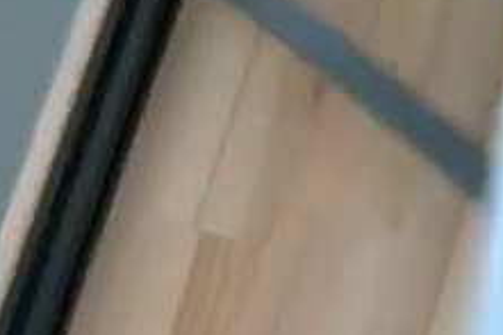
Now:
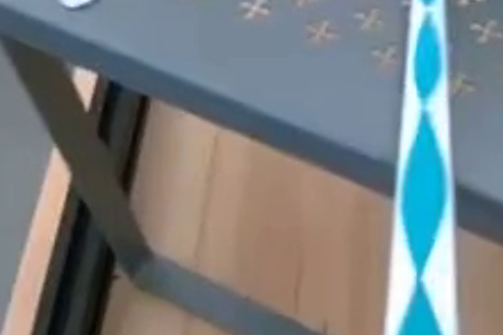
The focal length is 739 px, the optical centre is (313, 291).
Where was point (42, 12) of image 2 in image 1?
out of view
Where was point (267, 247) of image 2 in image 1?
out of view
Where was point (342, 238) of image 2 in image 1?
out of view
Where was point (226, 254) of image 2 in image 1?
out of view
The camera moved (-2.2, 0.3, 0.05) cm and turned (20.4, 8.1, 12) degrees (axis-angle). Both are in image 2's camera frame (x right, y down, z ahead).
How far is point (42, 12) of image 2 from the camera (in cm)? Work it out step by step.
Same point in image 1: out of view, so can't triangulate
Depth: about 16.1 cm
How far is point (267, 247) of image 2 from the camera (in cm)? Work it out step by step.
Same point in image 1: out of view, so can't triangulate
Depth: about 30.7 cm
